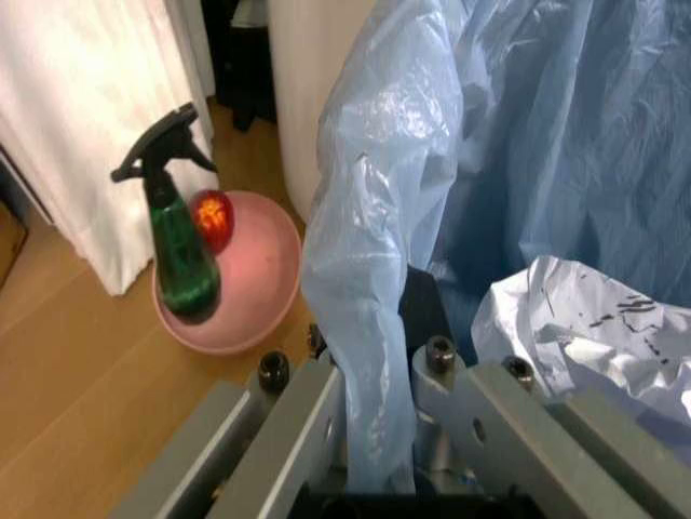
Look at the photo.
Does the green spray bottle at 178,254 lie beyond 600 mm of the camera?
No

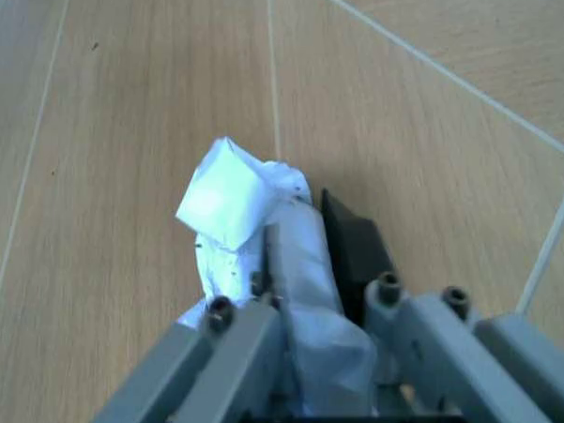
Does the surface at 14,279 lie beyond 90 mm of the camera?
Yes

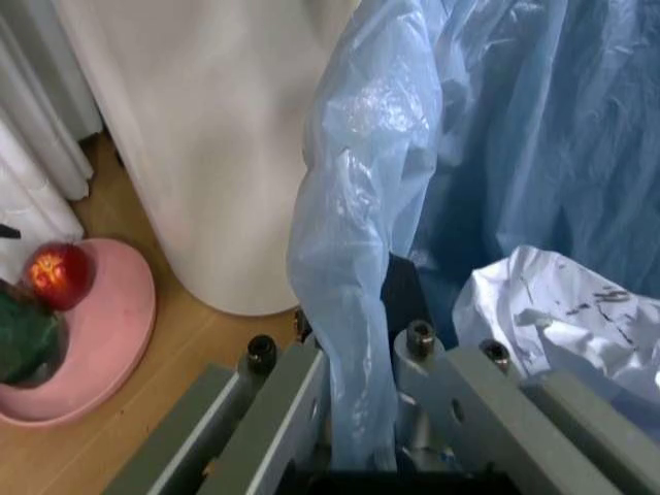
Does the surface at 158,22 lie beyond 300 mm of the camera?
No

